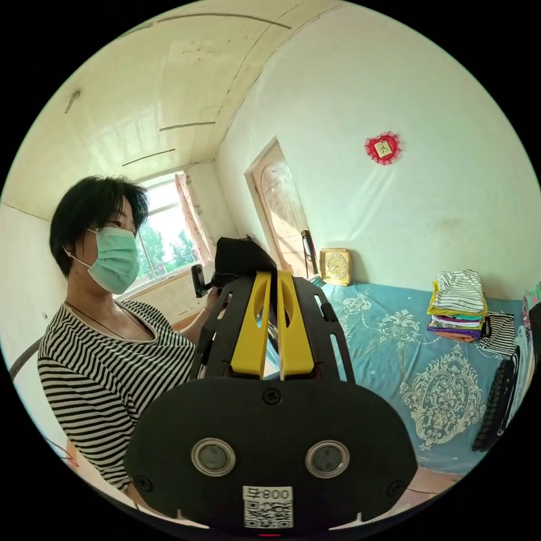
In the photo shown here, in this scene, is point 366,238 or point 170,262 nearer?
point 366,238

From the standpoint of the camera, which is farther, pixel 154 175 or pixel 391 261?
pixel 154 175

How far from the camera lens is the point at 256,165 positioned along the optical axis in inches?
75.51

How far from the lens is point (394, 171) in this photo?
66.0 centimetres

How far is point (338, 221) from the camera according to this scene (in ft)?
3.959

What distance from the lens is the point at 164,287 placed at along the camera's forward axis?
105.64 inches

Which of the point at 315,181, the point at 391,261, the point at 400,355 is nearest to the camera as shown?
the point at 400,355

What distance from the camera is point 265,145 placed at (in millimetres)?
1487

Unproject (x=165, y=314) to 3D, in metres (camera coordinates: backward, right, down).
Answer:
(-2.694, -2.057, 0.795)

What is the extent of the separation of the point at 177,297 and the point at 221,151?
9.834ft

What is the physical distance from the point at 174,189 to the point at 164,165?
626 mm

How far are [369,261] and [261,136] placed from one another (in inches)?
71.52

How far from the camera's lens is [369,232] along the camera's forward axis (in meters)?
1.015

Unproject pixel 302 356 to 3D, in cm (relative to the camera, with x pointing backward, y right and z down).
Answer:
(-6.3, 1.5, 3.6)

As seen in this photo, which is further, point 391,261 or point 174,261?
point 174,261

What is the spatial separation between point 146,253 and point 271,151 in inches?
117.34

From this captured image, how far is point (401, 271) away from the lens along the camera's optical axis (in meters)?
0.889

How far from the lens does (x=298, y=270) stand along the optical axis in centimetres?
210.8

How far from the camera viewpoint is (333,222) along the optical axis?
1.260 m

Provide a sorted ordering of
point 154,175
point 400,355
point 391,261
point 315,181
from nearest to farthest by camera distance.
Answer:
point 400,355
point 391,261
point 315,181
point 154,175

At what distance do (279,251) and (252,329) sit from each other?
7.627 feet

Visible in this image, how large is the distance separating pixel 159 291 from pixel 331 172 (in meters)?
3.297

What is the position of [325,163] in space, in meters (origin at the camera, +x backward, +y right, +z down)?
(-1.046, 0.456, -0.902)
